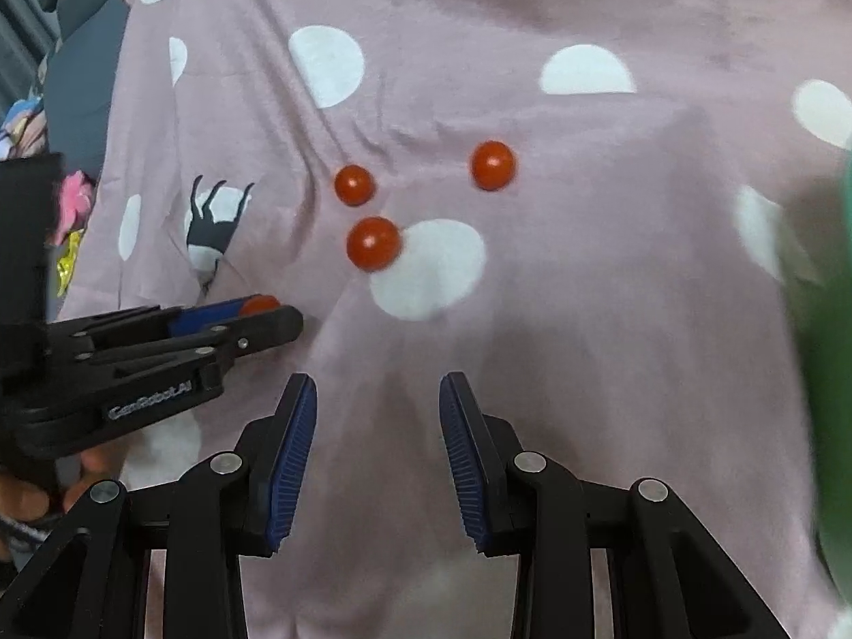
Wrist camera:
Say the depth of the tomato @ column 374, row 243.
23.1 cm.
teleop here, will the tomato @ column 374, row 243 fit between the pads at 6.9 cm open? (Y/N)
Y.
